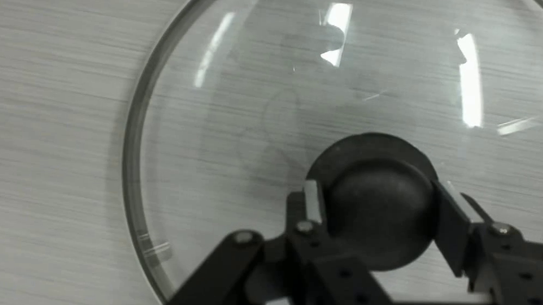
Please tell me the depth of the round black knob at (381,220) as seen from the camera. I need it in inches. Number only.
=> 6.0
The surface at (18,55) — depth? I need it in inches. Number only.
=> 9.3
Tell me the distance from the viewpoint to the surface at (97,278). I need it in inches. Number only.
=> 10.4
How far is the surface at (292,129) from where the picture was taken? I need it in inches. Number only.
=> 8.7
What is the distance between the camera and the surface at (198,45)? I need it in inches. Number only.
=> 8.7
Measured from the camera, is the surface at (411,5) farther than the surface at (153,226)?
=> No.
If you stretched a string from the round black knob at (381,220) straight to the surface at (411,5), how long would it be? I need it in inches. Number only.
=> 4.5
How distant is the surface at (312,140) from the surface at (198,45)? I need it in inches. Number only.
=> 3.1
